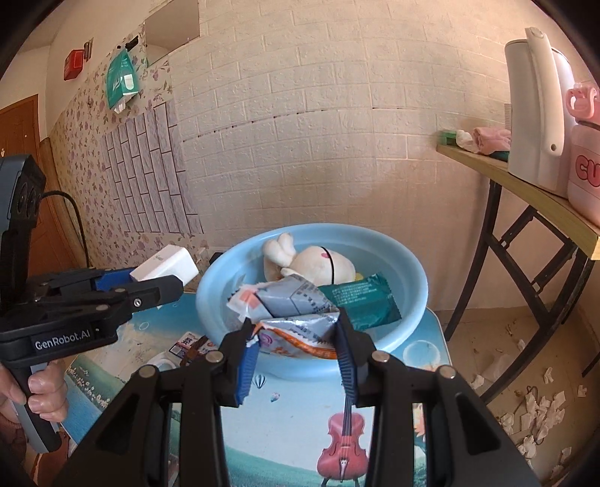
Q1. How far off is the green packet @ (360, 301) from the spot @ (165, 264)?
A1. Roughly 0.162 metres.

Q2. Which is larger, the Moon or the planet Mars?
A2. Mars

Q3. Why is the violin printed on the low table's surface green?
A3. The printed violin isn't green; it is a reddish-pink color.

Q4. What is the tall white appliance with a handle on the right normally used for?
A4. Boiling water

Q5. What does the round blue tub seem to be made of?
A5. It seems to be made of plastic.

